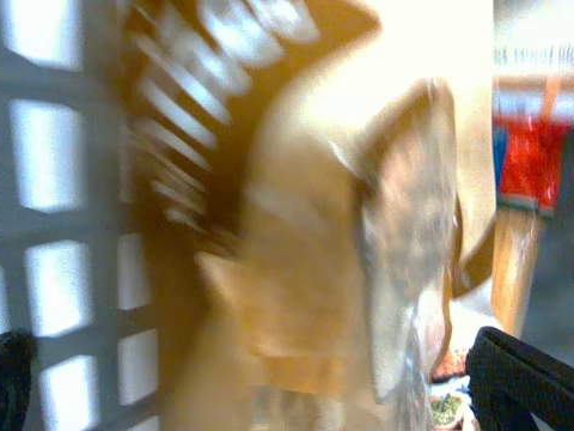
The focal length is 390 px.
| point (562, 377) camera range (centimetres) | 7.1 |
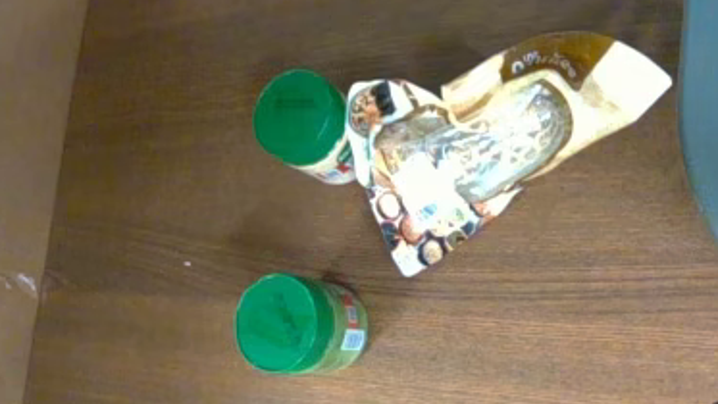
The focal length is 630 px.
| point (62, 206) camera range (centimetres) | 66.4 |
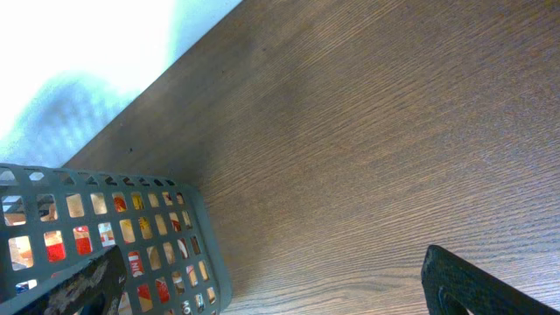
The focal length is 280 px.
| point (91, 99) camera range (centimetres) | 49.2 |
